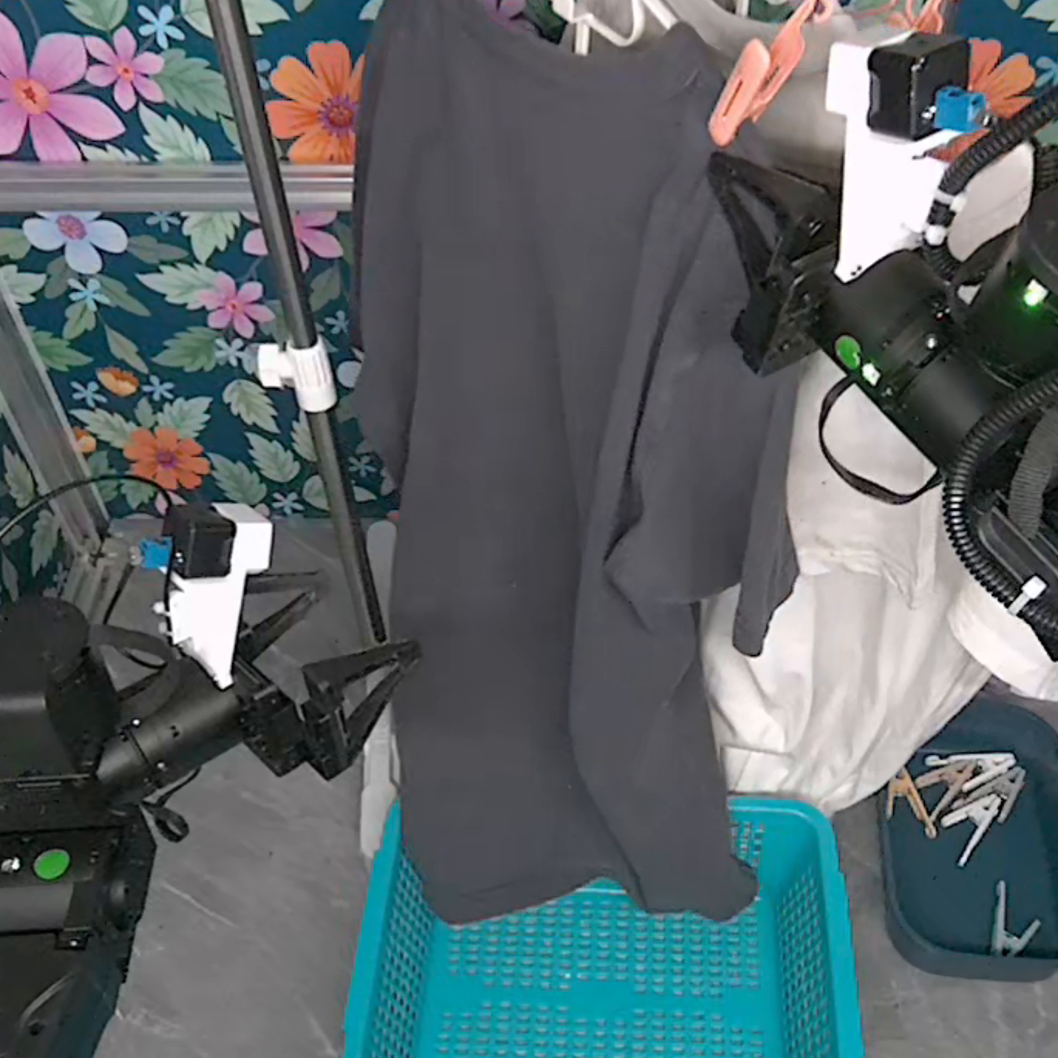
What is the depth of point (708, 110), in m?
0.53
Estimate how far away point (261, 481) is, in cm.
121.7
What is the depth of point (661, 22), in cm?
53.0
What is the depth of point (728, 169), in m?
0.53
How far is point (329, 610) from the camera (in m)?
0.71
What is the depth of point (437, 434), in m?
0.81
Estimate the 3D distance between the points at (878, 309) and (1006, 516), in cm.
14.3
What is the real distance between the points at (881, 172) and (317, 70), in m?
0.60
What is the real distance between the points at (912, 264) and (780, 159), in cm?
7.9
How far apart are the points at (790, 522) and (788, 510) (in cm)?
0.8
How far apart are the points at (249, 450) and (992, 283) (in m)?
0.92
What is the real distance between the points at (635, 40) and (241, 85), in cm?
22.8
